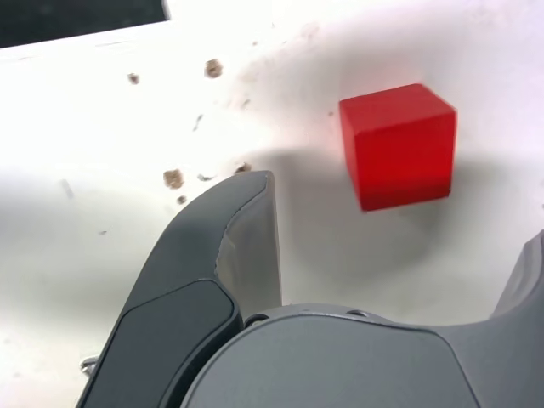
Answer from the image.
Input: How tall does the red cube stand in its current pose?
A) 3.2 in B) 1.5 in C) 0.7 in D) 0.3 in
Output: B
